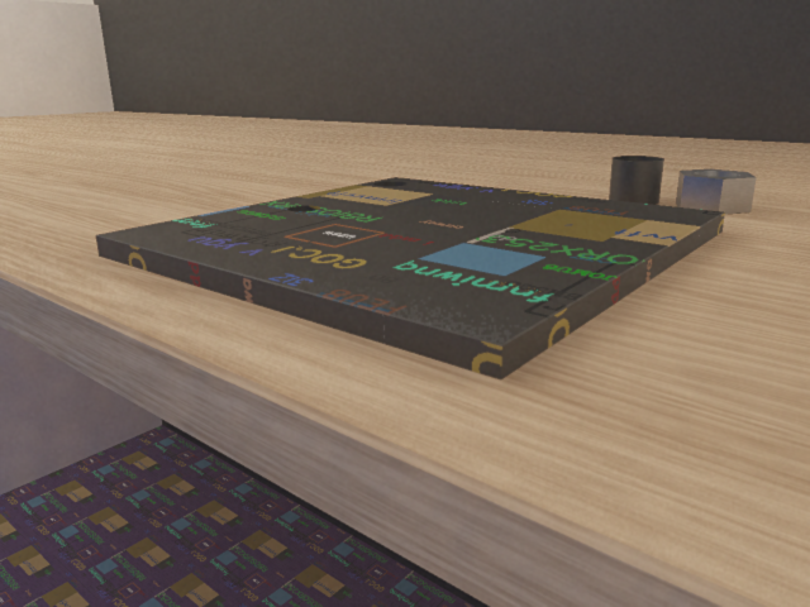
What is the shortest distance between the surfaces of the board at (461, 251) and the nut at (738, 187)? About 1.7 inches.
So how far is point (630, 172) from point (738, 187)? About 2.4 inches.
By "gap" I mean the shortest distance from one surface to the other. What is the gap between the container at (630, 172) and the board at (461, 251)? About 1.6 inches.
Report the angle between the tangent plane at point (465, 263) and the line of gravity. About 90 deg.
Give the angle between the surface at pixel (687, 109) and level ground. About 90 deg.
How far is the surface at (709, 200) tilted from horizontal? About 90 deg.
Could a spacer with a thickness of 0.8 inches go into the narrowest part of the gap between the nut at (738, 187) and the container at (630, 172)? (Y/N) N.
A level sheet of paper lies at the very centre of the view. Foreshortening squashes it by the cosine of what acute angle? About 71 deg.
